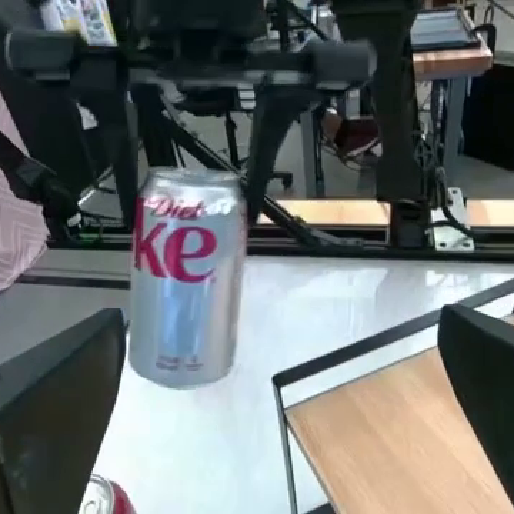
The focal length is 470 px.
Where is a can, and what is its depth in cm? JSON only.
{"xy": [192, 219], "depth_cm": 23.8}
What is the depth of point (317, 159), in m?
2.132
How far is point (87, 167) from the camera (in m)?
3.139
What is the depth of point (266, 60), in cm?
23.2
